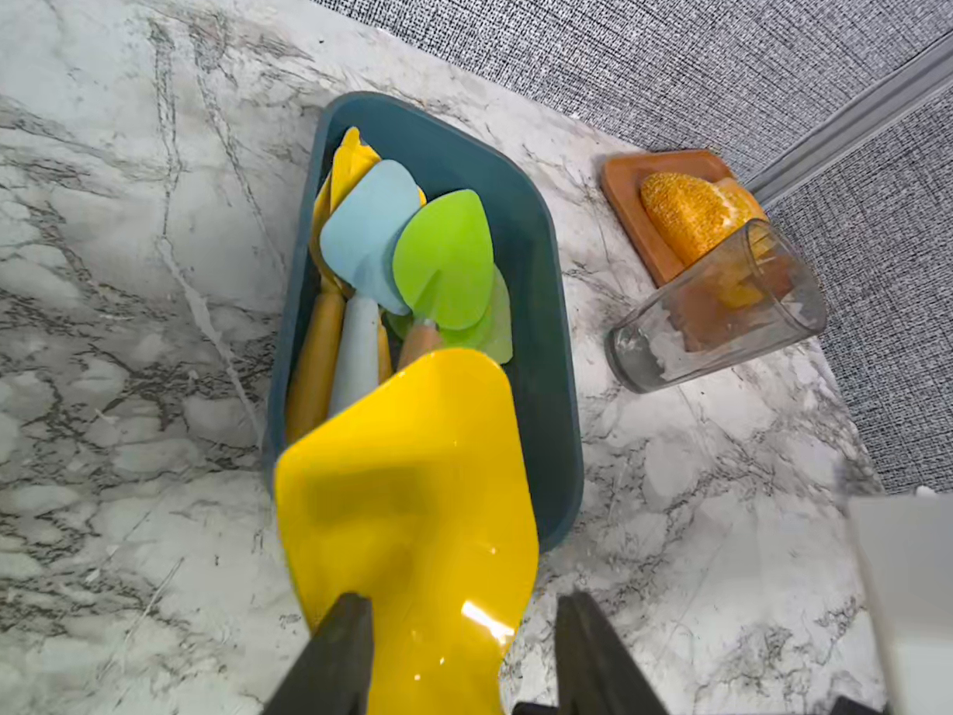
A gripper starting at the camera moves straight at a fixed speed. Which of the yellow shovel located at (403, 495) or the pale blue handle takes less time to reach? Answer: The yellow shovel
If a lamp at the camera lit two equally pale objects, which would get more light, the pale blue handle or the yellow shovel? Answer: The yellow shovel
